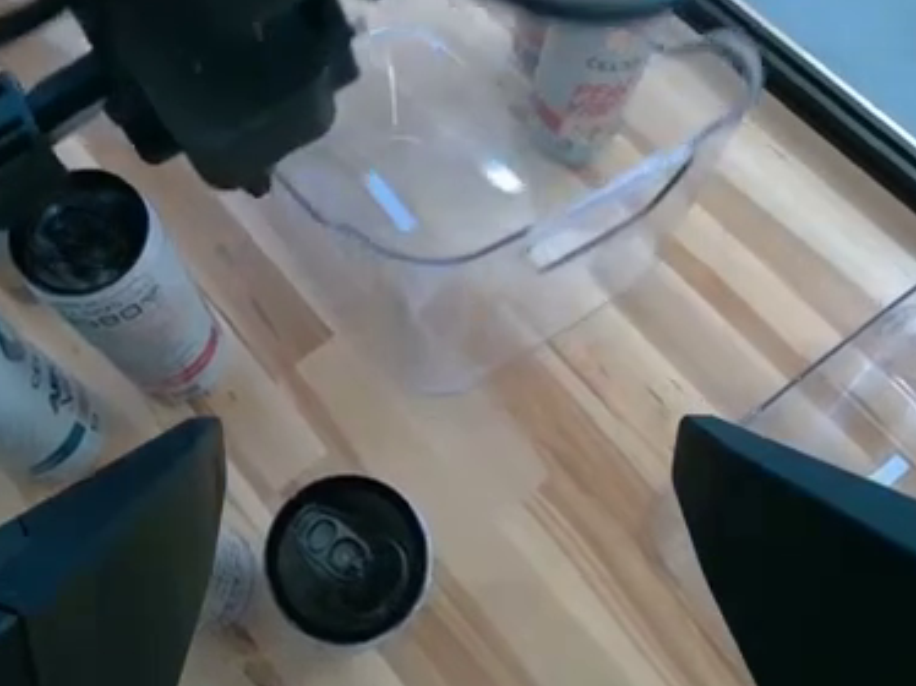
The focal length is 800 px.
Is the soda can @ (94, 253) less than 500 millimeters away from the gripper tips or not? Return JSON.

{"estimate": true}

